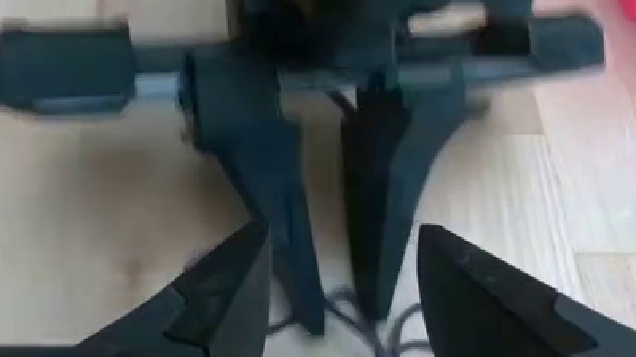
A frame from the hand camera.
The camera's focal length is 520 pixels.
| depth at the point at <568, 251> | 0.20 metres |
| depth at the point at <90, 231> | 0.18 metres |
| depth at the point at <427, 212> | 0.20 metres |
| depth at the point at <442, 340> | 0.09 metres |
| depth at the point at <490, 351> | 0.08 metres |
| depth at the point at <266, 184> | 0.16 metres |
